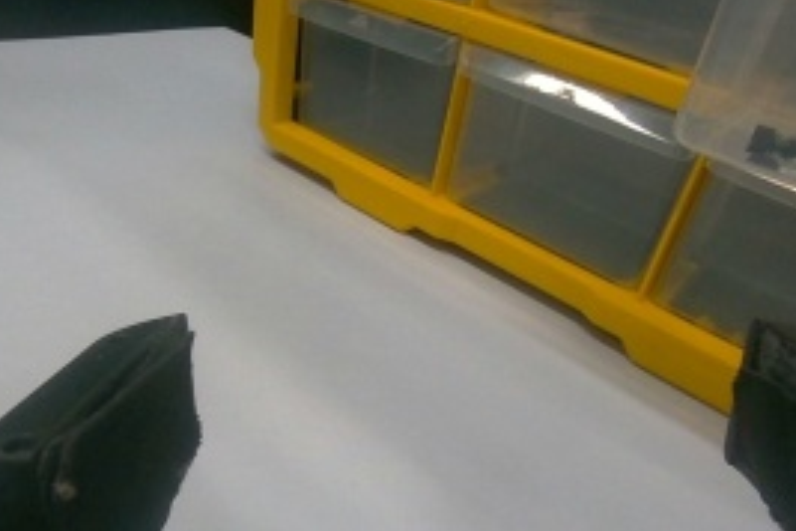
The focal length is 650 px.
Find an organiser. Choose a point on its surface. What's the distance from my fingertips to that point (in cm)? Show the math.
Where the fingertips would meet: pixel (446, 353), depth: about 11.2 cm
Organiser: pixel (570, 159), depth: about 29.6 cm
Forward = object depth - fingertip depth = 29.6 - 11.2 = 18.4 cm
Right of the fingertips: about 7.2 cm
Down from the fingertips: about -7.8 cm
Straight-line distance = sqrt(forward^2 + right^2 + down^2) = sqrt(18.4^2 + 7.2^2 + (-7.8)^2) = 21.2 cm
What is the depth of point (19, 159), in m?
0.36
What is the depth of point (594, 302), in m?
0.30
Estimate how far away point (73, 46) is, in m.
0.55
